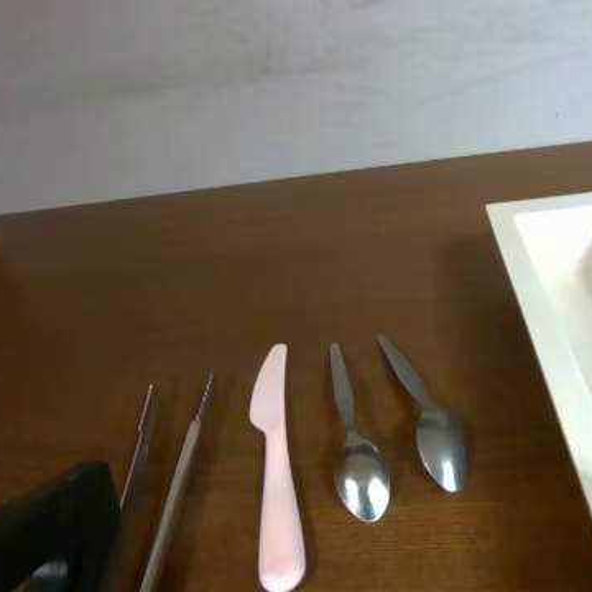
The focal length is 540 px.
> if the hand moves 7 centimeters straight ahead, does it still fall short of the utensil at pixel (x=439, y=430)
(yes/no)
Yes
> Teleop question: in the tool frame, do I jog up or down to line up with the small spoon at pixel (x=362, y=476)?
down
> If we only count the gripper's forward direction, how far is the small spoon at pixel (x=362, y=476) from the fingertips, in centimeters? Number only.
13.1
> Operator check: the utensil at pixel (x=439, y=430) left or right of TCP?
right
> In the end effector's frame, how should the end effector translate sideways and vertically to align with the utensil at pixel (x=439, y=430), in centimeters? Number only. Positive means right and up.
(3.6, -11.6)
